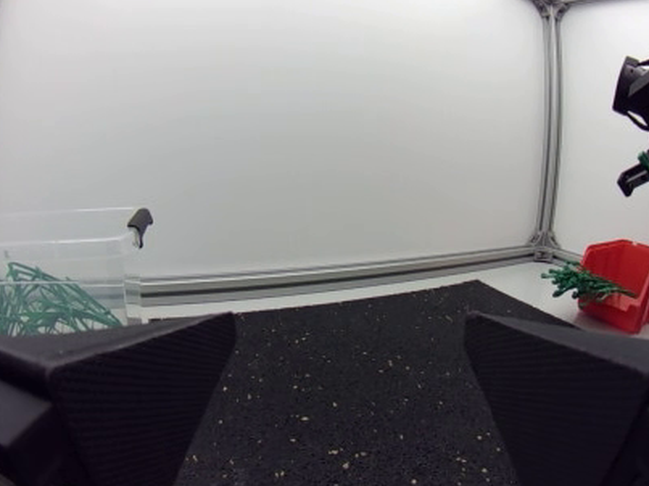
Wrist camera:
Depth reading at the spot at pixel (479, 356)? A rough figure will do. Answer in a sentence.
The depth of the spot at pixel (479, 356) is 0.09m.
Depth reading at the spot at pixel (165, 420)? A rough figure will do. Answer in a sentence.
The depth of the spot at pixel (165, 420) is 0.07m.
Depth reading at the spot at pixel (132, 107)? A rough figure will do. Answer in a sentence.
The depth of the spot at pixel (132, 107) is 0.52m.
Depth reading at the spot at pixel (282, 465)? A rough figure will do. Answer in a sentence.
The depth of the spot at pixel (282, 465) is 0.25m.
